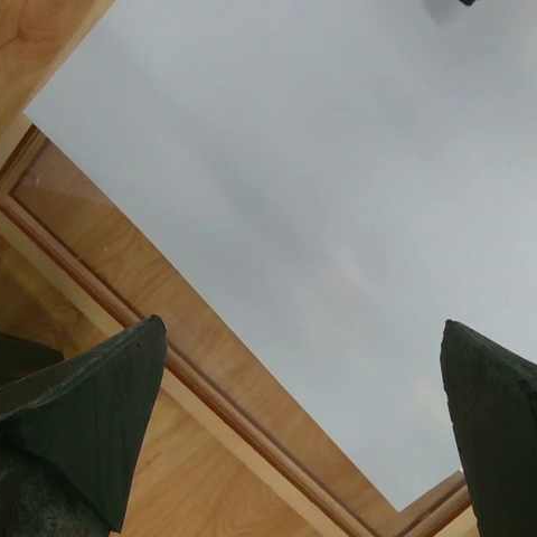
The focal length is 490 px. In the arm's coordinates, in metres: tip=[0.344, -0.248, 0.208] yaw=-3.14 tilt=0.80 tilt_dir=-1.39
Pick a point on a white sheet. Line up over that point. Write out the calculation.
White sheet: at (393, 165)
Going straight down, the gripper lands at: (350, 270)
Error right in the image ~ 0.027 m
Error up in the image ~ 0.072 m
Image right, in the arm's axes = (cos(yaw), sin(yaw)) = (cos(-3.14), sin(-3.14)) = (-1.000, -0.002)
Image up, in the arm's axes = (-sin(yaw), cos(yaw)) = (0.002, -1.000)
Move = error right * image right + error up * image up = 0.027 * (-1.000, -0.002) + 0.072 * (0.002, -1.000) = (-0.027, -0.072) m
Goal = tip + move = (0.344, -0.248) + (-0.027, -0.072) = (0.317, -0.320) m
Length of the move = sqrt((-0.027)**2 + (-0.072)**2) = 0.077 m
Lined up to begin with (within 0.02 m)? 0.077 >= 0.02, so no
